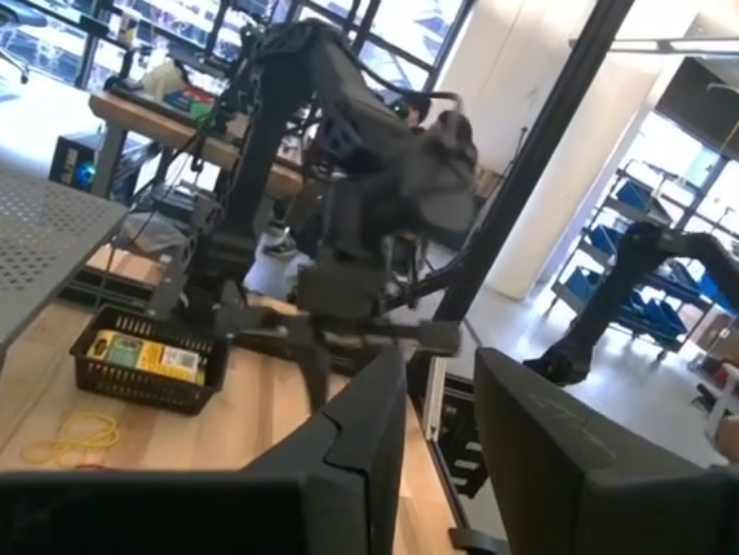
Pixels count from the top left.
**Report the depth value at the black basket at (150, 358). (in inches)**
I'd estimate 23.1 inches.

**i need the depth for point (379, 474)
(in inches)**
It's 2.5 inches away.

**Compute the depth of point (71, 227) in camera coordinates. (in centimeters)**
About 53.5 centimeters.

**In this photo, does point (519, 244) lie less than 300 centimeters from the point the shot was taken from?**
no

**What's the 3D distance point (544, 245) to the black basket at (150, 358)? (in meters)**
That's roughly 4.404 meters.

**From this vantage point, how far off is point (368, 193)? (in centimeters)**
37.2 centimeters.

